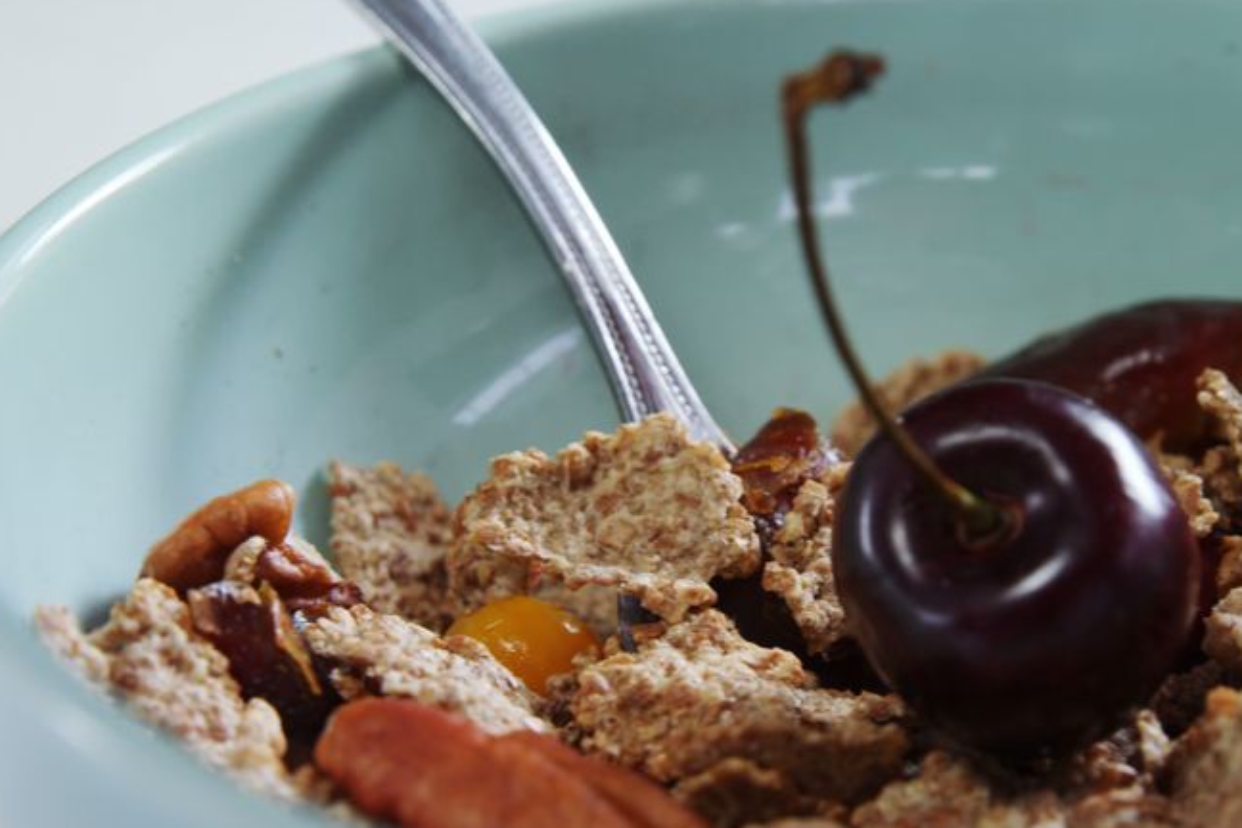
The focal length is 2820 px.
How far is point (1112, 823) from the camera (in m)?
0.188
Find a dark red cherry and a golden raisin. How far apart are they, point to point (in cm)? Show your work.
Dark red cherry: at (1022, 583), depth: about 18.8 cm
Golden raisin: at (528, 637), depth: about 23.1 cm
Difference across the image: about 3.7 cm
Depth difference = 23.1 - 18.8 = 4.3 cm
Straight-line distance = sqrt(difference across the image^2 + depth difference^2) = sqrt(3.7^2 + 4.3^2) = 5.7 cm
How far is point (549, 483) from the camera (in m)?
0.240
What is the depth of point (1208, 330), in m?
0.264
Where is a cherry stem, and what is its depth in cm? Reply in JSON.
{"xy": [796, 108], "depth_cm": 17.2}
